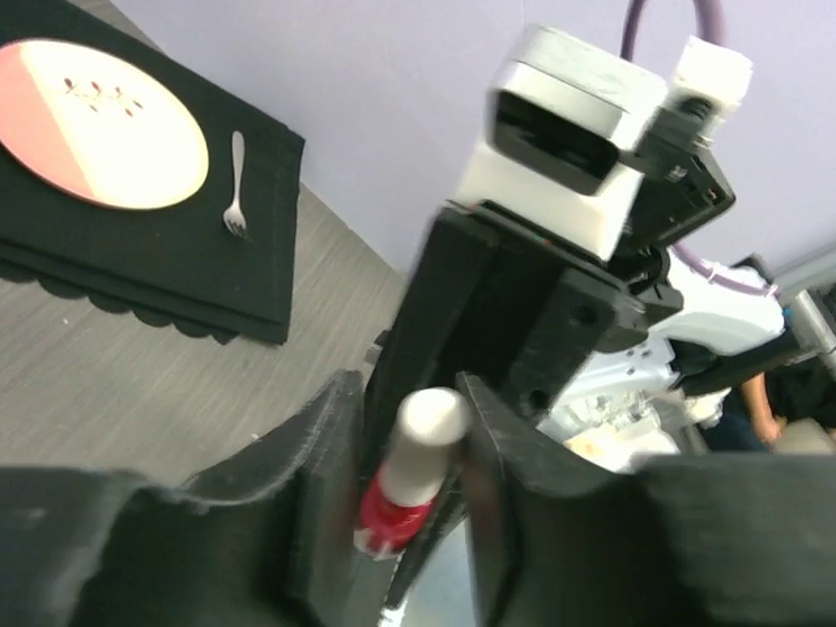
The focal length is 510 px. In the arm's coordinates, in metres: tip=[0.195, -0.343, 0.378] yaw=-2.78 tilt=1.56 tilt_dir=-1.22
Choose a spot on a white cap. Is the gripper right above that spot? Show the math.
White cap: pixel (434, 421)
Going straight down, the gripper lands at: (88, 584)
Offset right in the picture ≈ -0.008 m (measured in the arm's xy plane; from this camera angle, the point appears right of the landing spot)
Offset up in the picture ≈ -0.024 m (measured in the arm's xy plane; from this camera angle, the point appears above the landing spot)
Picture right, in the arm's axes = (cos(yaw), sin(yaw)) = (cos(-2.78), sin(-2.78)) = (-0.935, -0.354)
Picture up, in the arm's axes = (-sin(yaw), cos(yaw)) = (0.354, -0.935)
Move = offset right × picture right + offset up × picture up = -0.008 × (-0.935, -0.354) + (-0.024) × (0.354, -0.935) = (-0.001, 0.025) m
Goal = tip + move = (0.195, -0.343) + (-0.001, 0.025) = (0.194, -0.318) m
Distance to move = √((-0.001)² + 0.025²) = 0.025 m
Lined up (within 0.02 m)? 0.025 ≥ 0.02, so no
